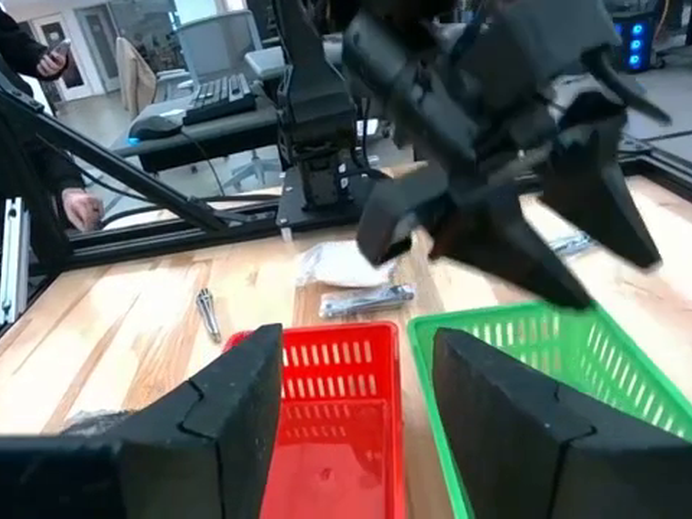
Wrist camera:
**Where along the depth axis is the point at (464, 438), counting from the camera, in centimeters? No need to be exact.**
9

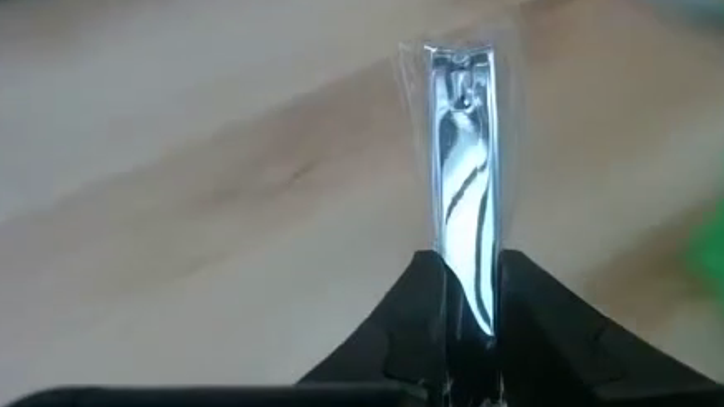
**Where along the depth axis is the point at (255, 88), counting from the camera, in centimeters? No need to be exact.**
20

